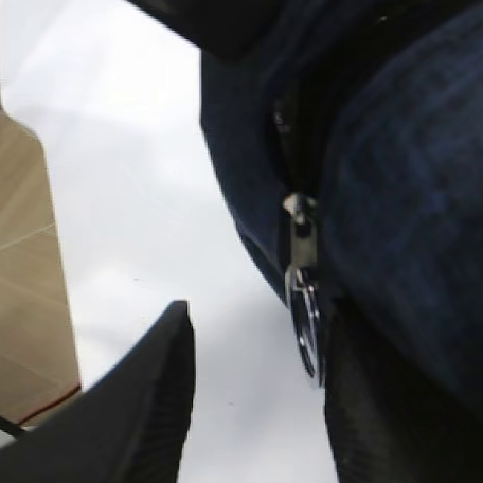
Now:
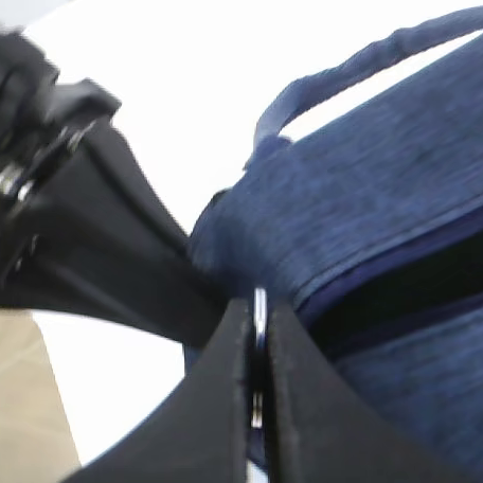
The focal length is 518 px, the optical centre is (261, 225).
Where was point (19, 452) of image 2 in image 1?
[30, 321]
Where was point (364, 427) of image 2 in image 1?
on the gripper
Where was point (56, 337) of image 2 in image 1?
[55, 156]
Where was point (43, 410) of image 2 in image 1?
[58, 285]
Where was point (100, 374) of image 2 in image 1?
[98, 199]
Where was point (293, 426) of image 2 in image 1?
on the gripper
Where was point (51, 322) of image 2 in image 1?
[52, 140]
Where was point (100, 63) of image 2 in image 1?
out of view
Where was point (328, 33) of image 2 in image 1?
out of view
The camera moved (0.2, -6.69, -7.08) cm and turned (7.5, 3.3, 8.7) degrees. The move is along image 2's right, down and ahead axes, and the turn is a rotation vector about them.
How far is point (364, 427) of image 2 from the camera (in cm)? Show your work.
Same point in image 1: it moves with the camera, so can't triangulate
Depth ≈ 7.1 cm
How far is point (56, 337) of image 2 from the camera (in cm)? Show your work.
Same point in image 1: (55, 156)
Lens distortion: small
Corrected for the turn = (55, 156) rotated by (-7.5, -3.3, -8.7) degrees = (18, 258)
Disparity in y = 258 − 337 = -79 px
Pixels from centre = 258 − 225 = 33 px
Depth = (focal length × move down − pixels from centre × move ahead) ÷ disparity = (518 × (-6.69) − 33 × (-7.08)) ÷ (-79) = (-3465.42 − (-233.64)) ÷ (-79) = -3231.78 ÷ (-79) = 40.9 cm
